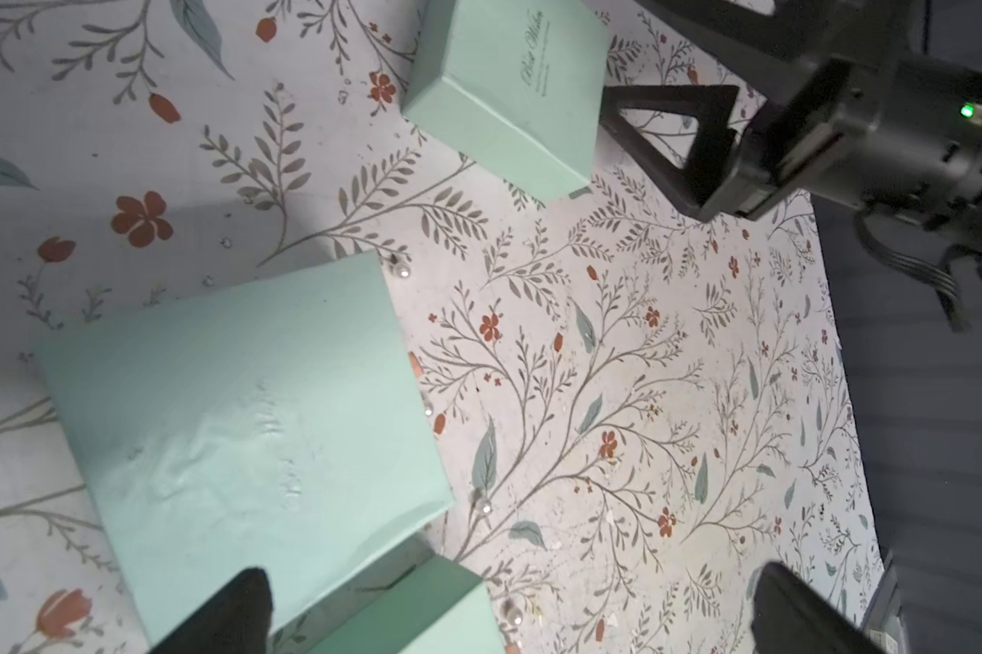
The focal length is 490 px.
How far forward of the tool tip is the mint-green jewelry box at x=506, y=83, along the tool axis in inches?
6.9 inches
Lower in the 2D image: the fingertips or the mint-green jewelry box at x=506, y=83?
the fingertips
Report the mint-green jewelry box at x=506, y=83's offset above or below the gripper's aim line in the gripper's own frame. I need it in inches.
3.0 inches up
